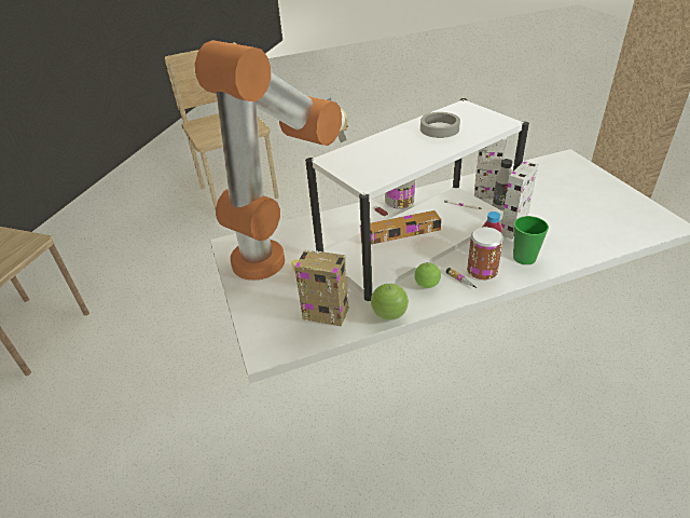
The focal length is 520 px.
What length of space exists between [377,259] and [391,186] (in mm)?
275

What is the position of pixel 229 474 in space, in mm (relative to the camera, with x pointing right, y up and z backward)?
(-414, -769, -1857)

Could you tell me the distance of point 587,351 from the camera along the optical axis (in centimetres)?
219.4

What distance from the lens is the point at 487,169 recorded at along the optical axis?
1.473 meters

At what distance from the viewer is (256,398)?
2104mm

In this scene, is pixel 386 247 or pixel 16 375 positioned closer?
pixel 386 247

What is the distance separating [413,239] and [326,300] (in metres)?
0.363

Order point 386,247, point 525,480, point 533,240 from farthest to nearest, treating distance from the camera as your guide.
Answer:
point 525,480, point 386,247, point 533,240

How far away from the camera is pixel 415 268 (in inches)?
50.65

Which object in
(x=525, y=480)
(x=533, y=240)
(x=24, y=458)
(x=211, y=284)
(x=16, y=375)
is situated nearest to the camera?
(x=533, y=240)

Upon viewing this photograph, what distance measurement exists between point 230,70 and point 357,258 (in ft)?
1.785

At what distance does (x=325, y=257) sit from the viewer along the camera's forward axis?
110.7 cm

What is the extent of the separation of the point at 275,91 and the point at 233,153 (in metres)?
0.162

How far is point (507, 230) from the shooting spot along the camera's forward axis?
1367 millimetres

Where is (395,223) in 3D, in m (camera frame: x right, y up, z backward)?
(0.132, 0.092, -1.367)

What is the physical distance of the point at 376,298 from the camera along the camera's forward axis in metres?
1.135

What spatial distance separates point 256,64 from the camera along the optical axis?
1.043m

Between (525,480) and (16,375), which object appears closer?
(525,480)

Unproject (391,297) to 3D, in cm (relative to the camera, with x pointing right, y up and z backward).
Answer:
(10.1, -8.3, -112.3)

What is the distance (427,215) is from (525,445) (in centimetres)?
102.4

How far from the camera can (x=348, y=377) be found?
2.161m

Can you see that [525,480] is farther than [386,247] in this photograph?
Yes

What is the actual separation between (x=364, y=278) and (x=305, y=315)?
0.158m
